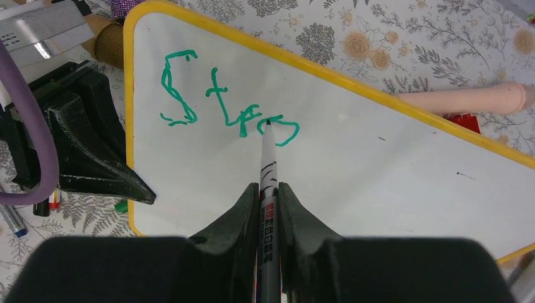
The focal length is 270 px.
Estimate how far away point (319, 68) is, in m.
0.162
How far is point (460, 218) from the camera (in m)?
0.224
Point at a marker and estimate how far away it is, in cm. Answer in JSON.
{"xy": [268, 178], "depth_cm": 13.5}
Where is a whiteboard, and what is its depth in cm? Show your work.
Pixel: (387, 176)
Edge pixels: (127, 117), (492, 141)
Span in the image = √((492 - 127)² + (141 - 117)²) = 366 px
True span ≈ 25.4 cm
Depth = focal length · true span / span in the image = 270 · 25.4 / 366 = 18.7 cm
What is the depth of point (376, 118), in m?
0.175
